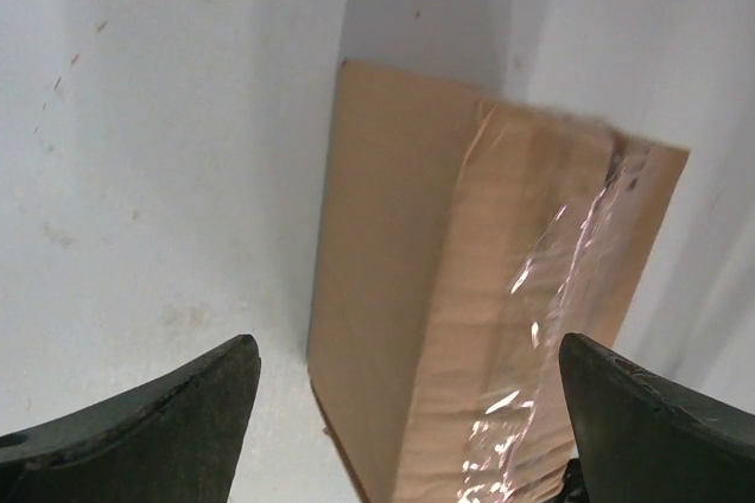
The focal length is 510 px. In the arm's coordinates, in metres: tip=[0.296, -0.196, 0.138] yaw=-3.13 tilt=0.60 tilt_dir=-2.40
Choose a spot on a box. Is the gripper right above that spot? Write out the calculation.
Box: pixel (499, 198)
Where the gripper would land: (289, 205)
Offset right in the image ≈ 0.033 m
Offset up in the image ≈ 0.037 m
Image right, in the arm's axes = (cos(yaw), sin(yaw)) = (cos(-3.13), sin(-3.13)) = (-1.000, -0.012)
Image up, in the arm's axes = (-sin(yaw), cos(yaw)) = (0.012, -1.000)
Move = offset right × image right + offset up × image up = 0.033 × (-1.000, -0.012) + 0.037 × (0.012, -1.000) = (-0.033, -0.037) m
Goal = tip + move = (0.296, -0.196) + (-0.033, -0.037) = (0.263, -0.233) m
Length of the move = √((-0.033)² + (-0.037)²) = 0.050 m
Lined up (within 0.02 m)? 0.050 ≥ 0.02, so no
